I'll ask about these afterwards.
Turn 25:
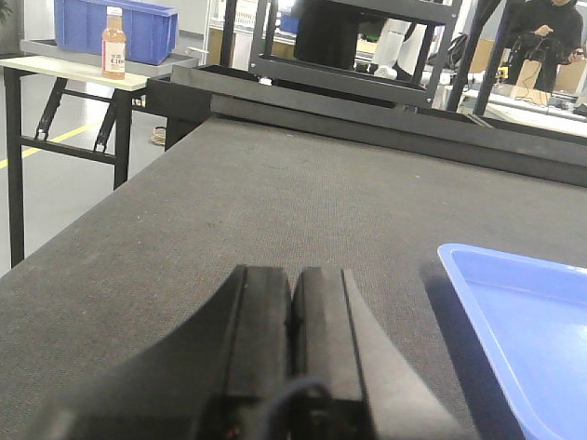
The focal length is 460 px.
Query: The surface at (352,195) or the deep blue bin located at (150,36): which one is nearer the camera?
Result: Between the surface at (352,195) and the deep blue bin located at (150,36), the one closer to the camera is the surface at (352,195).
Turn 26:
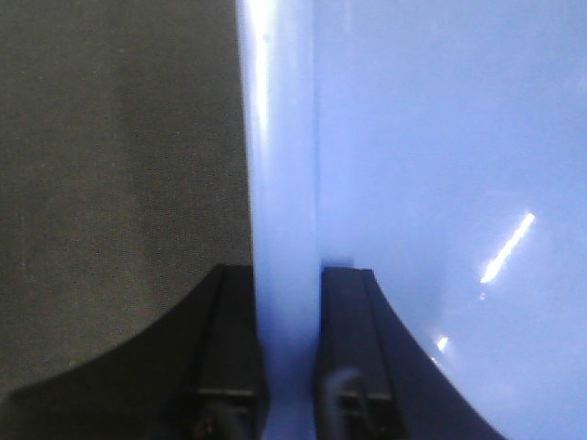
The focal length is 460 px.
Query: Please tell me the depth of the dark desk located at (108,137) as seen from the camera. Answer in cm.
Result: The picture puts the dark desk located at (108,137) at a depth of 36 cm.
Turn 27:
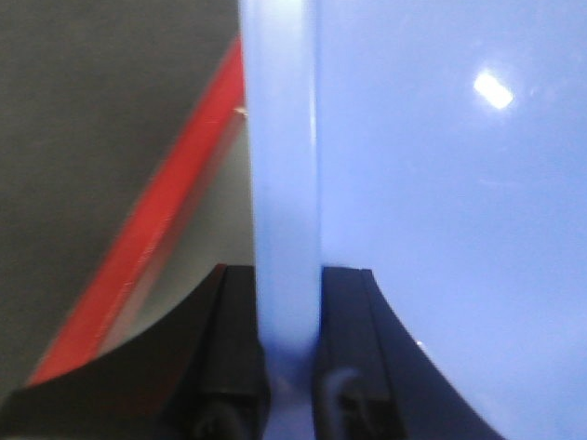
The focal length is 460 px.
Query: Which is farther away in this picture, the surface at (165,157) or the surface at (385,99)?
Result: As for the surface at (165,157) and the surface at (385,99), the farther away is the surface at (165,157).
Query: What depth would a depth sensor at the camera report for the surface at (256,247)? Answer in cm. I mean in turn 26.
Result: The range from the camera to the surface at (256,247) is 9 cm.
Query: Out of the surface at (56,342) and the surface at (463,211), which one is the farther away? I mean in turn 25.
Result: Out of the surface at (56,342) and the surface at (463,211), the one further from the camera is the surface at (463,211).
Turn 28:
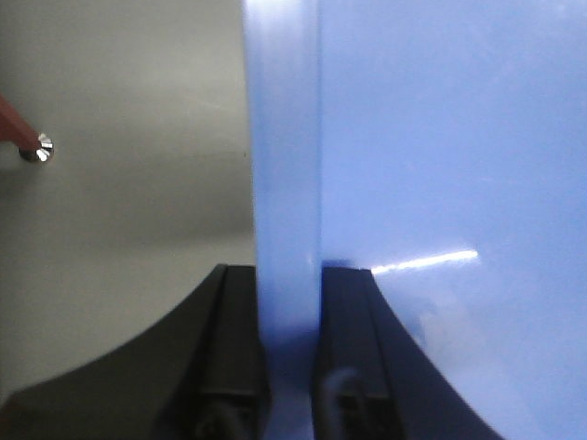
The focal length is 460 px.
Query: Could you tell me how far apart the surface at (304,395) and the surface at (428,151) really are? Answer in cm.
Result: The direct distance between the surface at (304,395) and the surface at (428,151) works out to 9 cm.
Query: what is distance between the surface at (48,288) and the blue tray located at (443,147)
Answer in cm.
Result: Straight-line distance, the surface at (48,288) to the blue tray located at (443,147): 103 cm.
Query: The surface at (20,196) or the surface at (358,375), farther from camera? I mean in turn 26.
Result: Depth comparison of the surface at (20,196) and the surface at (358,375): the farther is the surface at (20,196).
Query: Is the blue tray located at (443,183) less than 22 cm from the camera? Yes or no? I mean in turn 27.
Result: yes
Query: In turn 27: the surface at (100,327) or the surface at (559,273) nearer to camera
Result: From the camera's viewpoint, the closer of the surface at (100,327) and the surface at (559,273) is the surface at (559,273).
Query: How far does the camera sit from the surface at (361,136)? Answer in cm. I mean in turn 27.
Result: The camera's distance to the surface at (361,136) comes out to 17 cm.
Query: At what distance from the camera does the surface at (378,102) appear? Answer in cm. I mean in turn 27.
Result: The z-distance from the camera to the surface at (378,102) is 17 cm.
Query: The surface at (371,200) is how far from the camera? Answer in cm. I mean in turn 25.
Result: The surface at (371,200) is at a depth of 65 cm.
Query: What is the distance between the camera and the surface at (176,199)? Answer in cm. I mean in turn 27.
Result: The surface at (176,199) sits 37 cm from the camera.
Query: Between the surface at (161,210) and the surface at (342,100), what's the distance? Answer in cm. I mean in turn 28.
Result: As the crow flies, the surface at (161,210) to the surface at (342,100) is 91 cm.
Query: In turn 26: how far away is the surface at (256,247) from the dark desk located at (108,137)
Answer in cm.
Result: The segment joining the dark desk located at (108,137) and the surface at (256,247) has a length of 31 cm.
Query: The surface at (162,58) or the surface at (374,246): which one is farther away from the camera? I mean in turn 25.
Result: From the camera's viewpoint, the farther of the surface at (162,58) and the surface at (374,246) is the surface at (162,58).
